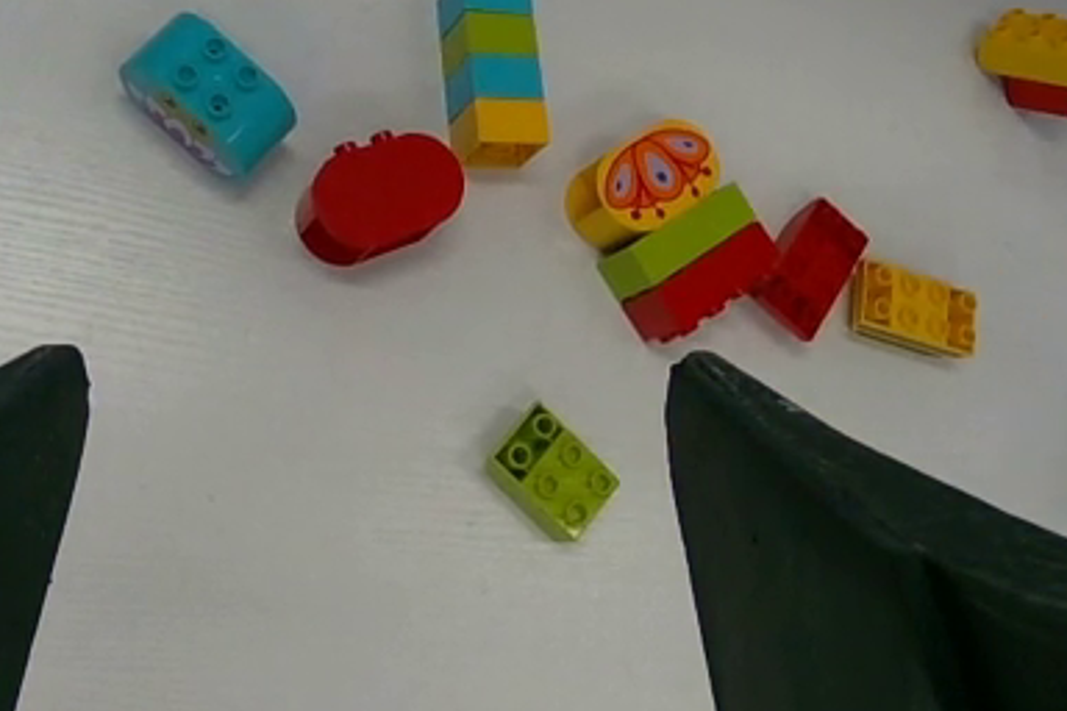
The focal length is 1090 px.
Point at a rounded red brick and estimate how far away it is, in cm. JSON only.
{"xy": [379, 198], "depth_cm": 41.2}
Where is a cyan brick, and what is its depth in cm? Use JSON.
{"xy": [204, 95], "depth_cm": 39.6}
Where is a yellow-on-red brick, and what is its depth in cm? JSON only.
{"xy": [1057, 56], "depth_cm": 53.7}
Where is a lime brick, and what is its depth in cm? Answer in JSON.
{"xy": [551, 470], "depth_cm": 42.0}
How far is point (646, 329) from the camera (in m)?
0.461
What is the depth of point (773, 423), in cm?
11.2
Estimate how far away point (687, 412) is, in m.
0.136
